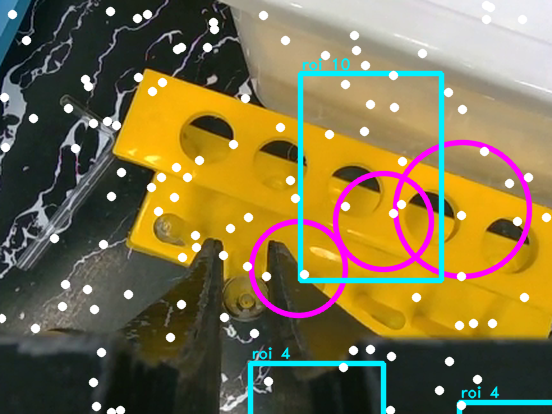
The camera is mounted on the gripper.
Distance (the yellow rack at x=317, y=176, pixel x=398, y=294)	105 millimetres
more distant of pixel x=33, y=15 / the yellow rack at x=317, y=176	Pixel x=33, y=15
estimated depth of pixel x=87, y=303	282 millimetres
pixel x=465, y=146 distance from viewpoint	216 millimetres
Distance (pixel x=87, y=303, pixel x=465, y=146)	216 millimetres
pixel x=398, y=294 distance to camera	272 millimetres
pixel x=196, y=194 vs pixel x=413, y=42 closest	Pixel x=413, y=42
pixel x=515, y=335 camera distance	270 millimetres
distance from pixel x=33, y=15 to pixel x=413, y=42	272 millimetres
